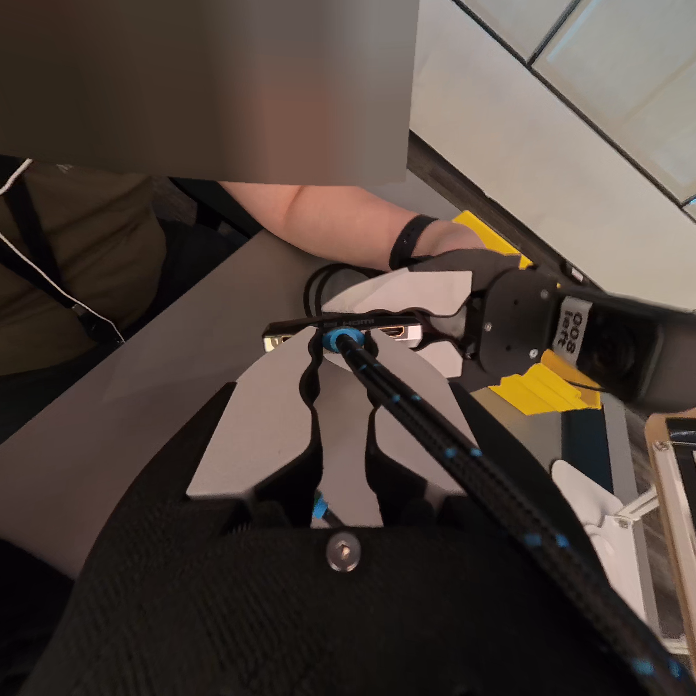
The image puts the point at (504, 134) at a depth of 7 ft.
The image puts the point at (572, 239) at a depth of 8 ft.
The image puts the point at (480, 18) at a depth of 6 ft.
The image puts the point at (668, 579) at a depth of 5 ft.
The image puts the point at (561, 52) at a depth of 6 ft.
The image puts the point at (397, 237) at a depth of 1 ft.
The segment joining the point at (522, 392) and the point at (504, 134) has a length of 9 ft.
